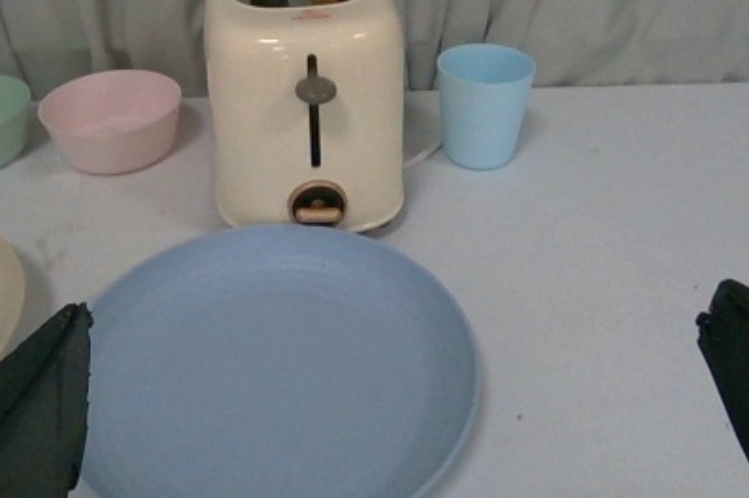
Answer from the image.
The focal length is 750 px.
Operator: From the gripper's perspective, how far above or below its aim is the blue plate seen at (278,381), in cm? A rough figure will do.
Robot: Estimate: 26cm down.
Operator: Tell me whether the jaws would still fall short of the blue plate seen at (278,381) once pushed 40cm along their axis.
Robot: No.
